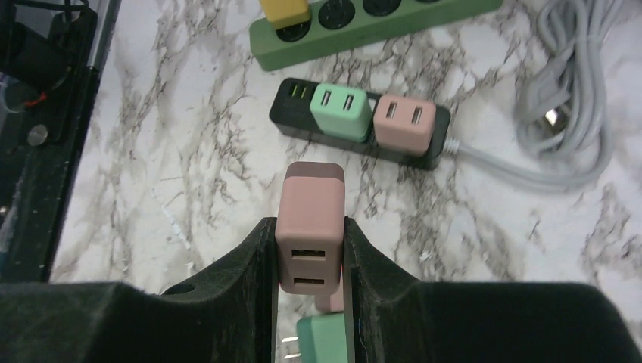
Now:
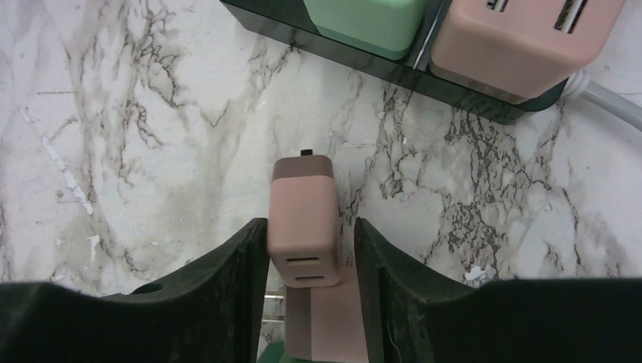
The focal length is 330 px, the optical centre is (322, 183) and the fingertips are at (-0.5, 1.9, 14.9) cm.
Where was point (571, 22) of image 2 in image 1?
[418, 120]
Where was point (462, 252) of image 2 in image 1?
[415, 244]
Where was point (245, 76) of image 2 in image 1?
[284, 159]
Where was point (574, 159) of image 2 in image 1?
[467, 185]
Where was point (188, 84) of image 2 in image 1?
[252, 166]
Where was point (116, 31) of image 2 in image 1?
[210, 142]
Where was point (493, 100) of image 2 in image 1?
[414, 157]
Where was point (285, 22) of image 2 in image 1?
[305, 129]
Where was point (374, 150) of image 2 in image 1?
[359, 191]
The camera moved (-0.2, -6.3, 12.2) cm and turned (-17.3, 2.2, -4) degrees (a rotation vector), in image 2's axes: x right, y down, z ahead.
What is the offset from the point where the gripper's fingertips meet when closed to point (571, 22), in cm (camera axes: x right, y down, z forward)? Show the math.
In image 1: (418, 120)
Lens distortion: small
Without the rotation = (418, 120) rotated by (17.3, -2.2, 4) degrees = (422, 16)
Disparity in x = 422 - 571 = -149 px
Pixels from centre = 422 - 322 = 100 px
Depth = (focal length * move right - pixels from centre * move ahead) / disparity = (330 * (-0.2) - 100 * 12.2) / (-149) = (-66 - 1220) / (-149) = -1286 / (-149) = 8.6 cm
Right of the camera = (x - centre x) * depth / focal length = (571 - 322) * 8.6 / 330 = 6.5 cm
Down from the camera = (y - centre y) * depth / focal length = (22 - 183) * 8.6 / 330 = -4.2 cm
Offset = (right, down, depth) - fingertips = (6.5, -4.2, 8.6) - (-0.5, 1.9, 14.9) = (7.0, -6.1, -6.3) cm
Would the fingertips close on that exact spot? no
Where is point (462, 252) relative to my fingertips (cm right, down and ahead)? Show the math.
In image 1: (415, 244)
Lens distortion: small
Without the rotation = (415, 244) rotated by (17.3, -2.2, 4) degrees = (399, 149)
Disparity in y = 149 - 252 = -103 px
Pixels from centre = 149 - 183 = -34 px
Depth = (focal length * move down - pixels from centre * move ahead) / disparity = (330 * (-6.3) - (-34) * 12.2) / (-103) = (-2079 - (-414.8)) / (-103) = -1664.2 / (-103) = 16.2 cm
Right of the camera = (x - centre x) * depth / focal length = (462 - 322) * 16.2 / 330 = 6.9 cm
Down from the camera = (y - centre y) * depth / focal length = (252 - 183) * 16.2 / 330 = 3.4 cm
Offset = (right, down, depth) - fingertips = (6.9, 3.4, 16.2) - (-0.5, 1.9, 14.9) = (7.4, 1.5, 1.3) cm
Would the fingertips close on that exact spot? no
